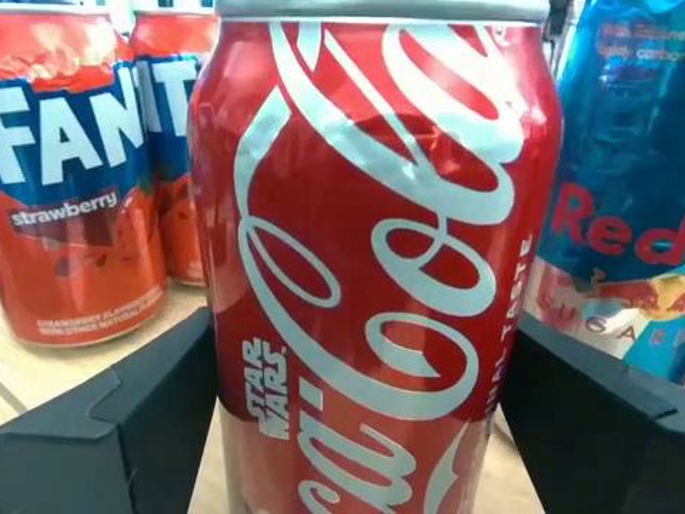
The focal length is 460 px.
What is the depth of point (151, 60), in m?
0.179
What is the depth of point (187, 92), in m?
0.180
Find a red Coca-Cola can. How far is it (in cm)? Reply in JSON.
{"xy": [376, 120], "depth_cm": 6.1}
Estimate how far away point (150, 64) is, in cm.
17.9
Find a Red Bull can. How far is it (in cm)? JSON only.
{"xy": [668, 177], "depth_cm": 9.4}
